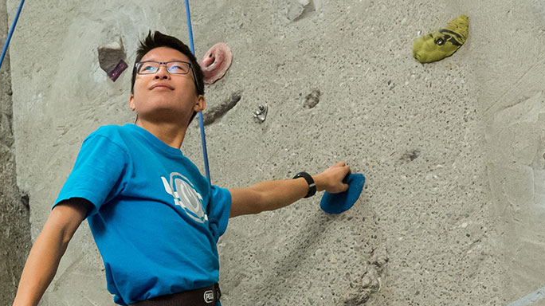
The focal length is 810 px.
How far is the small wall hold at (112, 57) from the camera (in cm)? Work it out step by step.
Opposite edges: (100, 45), (115, 81)
Actual size ~ 9.3 cm
Size in pixels = sqrt((115 - 100)**2 + (81 - 45)**2) = 39 px
Distance = focal length * actual size / size in pixels = 810 * 9.3 / 39 = 193.2 cm
